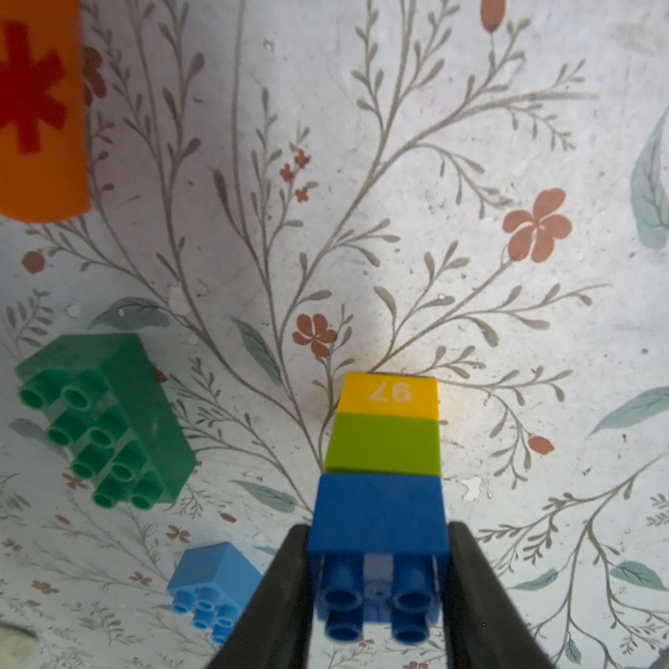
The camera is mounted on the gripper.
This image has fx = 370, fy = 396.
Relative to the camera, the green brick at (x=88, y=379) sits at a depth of 11.7 cm.
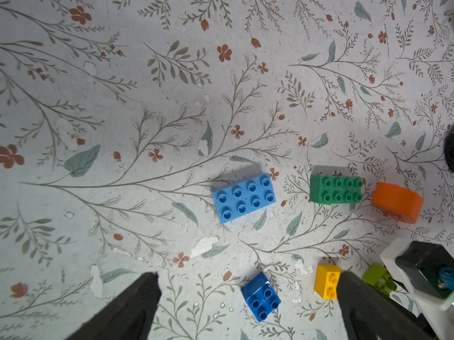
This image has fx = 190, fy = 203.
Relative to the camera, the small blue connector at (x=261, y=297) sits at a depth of 21.4 cm.
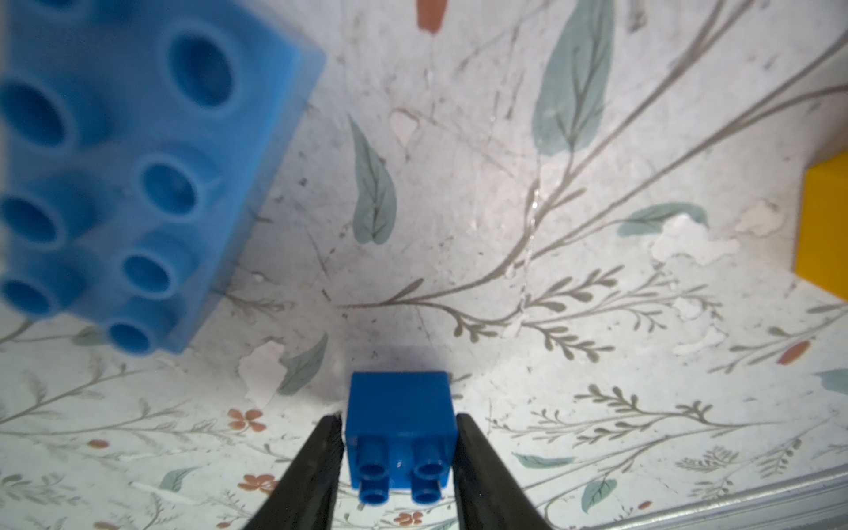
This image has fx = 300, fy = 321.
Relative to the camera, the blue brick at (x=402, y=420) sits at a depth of 8.2 cm.
